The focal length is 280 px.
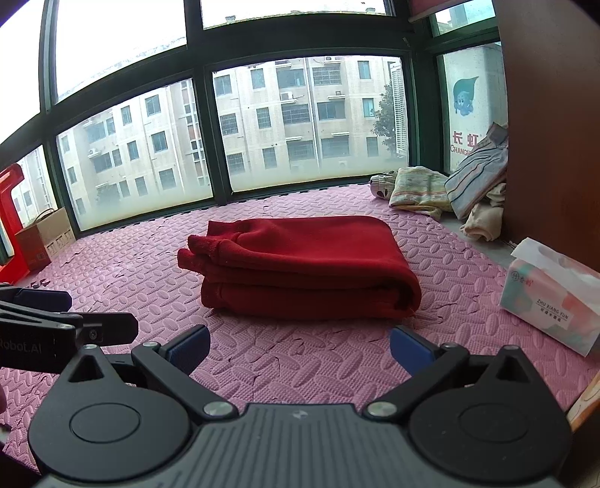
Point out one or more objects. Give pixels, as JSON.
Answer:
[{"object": "tissue pack", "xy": [551, 297]}, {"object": "cardboard box", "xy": [45, 237]}]

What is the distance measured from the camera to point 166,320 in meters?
0.302

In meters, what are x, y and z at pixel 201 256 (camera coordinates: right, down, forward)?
(-0.106, -0.003, 0.291)

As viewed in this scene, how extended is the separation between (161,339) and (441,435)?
0.968 ft

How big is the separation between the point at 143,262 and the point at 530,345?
0.587 metres

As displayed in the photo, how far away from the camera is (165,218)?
0.723 meters

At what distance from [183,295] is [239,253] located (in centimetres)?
13.4

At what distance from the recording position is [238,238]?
1.039ft

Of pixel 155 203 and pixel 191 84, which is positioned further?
pixel 155 203

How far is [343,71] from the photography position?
2.125 feet

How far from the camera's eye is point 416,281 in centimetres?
23.5

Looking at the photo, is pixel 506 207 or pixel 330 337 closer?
pixel 330 337

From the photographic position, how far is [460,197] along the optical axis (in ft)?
1.460

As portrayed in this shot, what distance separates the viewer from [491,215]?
0.364 meters

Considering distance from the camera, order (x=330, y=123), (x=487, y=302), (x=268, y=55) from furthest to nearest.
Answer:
1. (x=330, y=123)
2. (x=268, y=55)
3. (x=487, y=302)

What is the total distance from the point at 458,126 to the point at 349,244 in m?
0.907

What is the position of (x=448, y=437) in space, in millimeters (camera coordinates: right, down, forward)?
(30, 36, 42)

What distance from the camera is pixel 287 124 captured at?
712 mm
